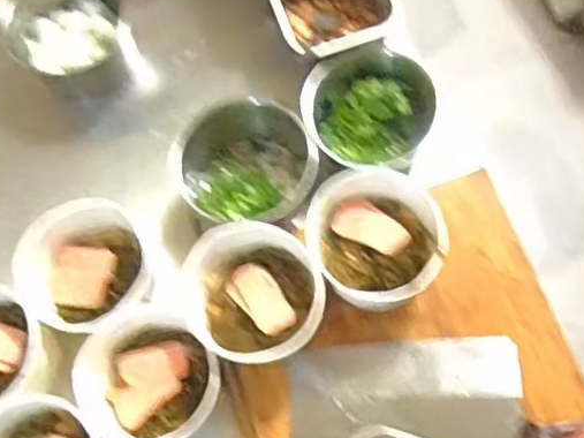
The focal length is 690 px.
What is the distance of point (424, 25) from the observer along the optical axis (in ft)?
5.688

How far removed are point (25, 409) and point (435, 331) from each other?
14.96 inches

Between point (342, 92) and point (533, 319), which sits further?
point (342, 92)

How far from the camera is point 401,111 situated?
0.705m

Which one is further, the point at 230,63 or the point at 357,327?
the point at 230,63

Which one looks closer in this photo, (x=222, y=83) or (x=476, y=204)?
(x=476, y=204)

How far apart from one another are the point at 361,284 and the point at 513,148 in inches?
46.50

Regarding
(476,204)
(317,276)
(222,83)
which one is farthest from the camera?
(222,83)

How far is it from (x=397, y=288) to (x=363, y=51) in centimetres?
24.8

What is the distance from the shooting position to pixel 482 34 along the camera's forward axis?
168.4cm

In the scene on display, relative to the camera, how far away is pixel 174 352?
0.635m

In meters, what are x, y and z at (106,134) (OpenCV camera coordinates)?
(-0.204, -0.094, 0.782)

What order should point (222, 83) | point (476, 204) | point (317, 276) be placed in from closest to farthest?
point (317, 276)
point (476, 204)
point (222, 83)

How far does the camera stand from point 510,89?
166.0 centimetres

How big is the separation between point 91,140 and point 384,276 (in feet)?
1.228

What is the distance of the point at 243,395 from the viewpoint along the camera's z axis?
2.120ft

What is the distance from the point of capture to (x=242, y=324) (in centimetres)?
62.9

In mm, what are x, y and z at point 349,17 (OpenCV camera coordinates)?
(65, -222, 760)

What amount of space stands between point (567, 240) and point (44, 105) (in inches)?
49.85

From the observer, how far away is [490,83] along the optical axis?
1.688 metres

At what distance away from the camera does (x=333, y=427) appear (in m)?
0.622

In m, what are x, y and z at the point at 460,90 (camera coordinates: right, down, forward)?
(0.432, -0.328, 1.731)

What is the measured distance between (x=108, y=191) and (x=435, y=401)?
416mm
